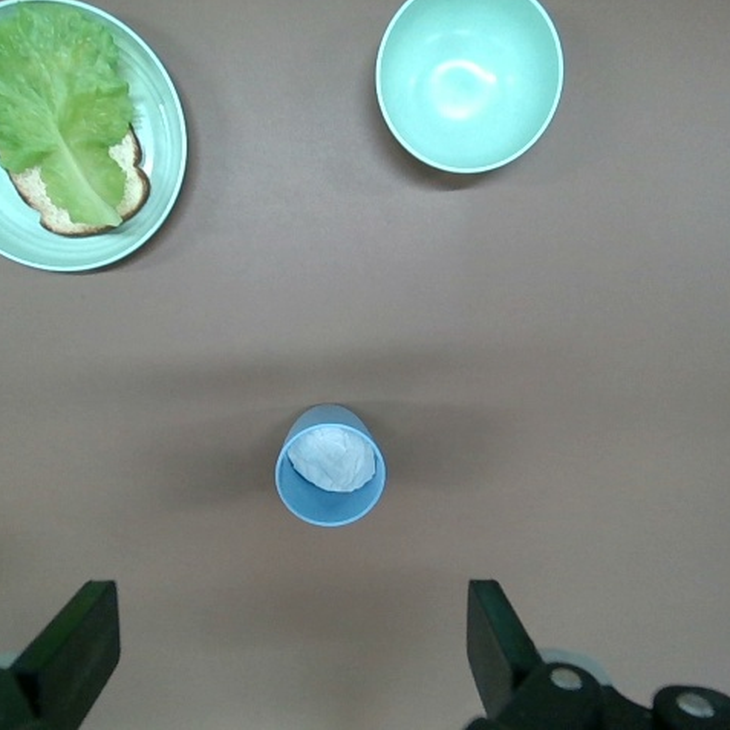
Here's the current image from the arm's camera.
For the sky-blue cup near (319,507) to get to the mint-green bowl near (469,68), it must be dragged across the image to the right.
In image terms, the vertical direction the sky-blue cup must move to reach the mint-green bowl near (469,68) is up.
